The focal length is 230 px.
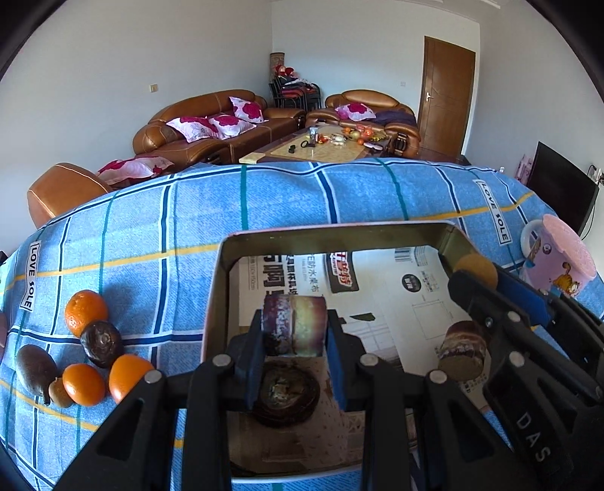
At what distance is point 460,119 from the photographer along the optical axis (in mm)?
2666

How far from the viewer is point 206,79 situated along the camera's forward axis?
2.132m

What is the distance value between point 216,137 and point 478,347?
7.302 feet

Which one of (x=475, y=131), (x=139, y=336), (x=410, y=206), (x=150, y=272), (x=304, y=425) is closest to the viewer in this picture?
(x=304, y=425)

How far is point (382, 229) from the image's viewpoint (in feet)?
0.566

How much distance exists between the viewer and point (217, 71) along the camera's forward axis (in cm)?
221.1

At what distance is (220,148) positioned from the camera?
171.1 cm

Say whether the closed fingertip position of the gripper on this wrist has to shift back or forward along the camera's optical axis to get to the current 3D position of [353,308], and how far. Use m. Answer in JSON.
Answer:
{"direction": "forward", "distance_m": 0.036}

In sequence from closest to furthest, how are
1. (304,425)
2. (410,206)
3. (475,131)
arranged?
1. (304,425)
2. (410,206)
3. (475,131)

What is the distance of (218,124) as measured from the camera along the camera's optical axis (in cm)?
192.5

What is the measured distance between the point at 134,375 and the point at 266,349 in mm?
89

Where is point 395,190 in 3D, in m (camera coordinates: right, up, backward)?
(0.105, 0.070, -0.217)

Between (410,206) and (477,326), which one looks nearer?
(477,326)

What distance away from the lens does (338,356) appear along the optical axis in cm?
8.2

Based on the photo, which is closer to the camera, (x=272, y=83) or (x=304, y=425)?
(x=304, y=425)

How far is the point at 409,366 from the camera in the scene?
0.130m

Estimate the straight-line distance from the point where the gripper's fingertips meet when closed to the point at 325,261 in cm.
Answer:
7.2

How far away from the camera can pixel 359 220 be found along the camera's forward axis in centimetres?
20.6

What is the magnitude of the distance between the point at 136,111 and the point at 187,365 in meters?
2.601

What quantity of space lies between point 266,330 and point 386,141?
2.044m

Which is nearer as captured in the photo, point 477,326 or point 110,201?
point 477,326

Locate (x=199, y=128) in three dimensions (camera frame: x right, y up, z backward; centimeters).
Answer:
(-84.7, 115.3, -169.1)

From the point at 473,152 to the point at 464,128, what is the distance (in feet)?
1.635

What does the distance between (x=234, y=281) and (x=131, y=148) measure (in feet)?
8.157

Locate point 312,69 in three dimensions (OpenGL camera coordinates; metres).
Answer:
(0.301, 3.259, -3.007)

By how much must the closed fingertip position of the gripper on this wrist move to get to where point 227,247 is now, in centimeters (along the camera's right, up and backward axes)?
(-4.8, 4.2, -2.7)

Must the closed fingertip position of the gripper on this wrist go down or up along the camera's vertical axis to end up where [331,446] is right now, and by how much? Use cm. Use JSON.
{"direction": "down", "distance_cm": 7.2}
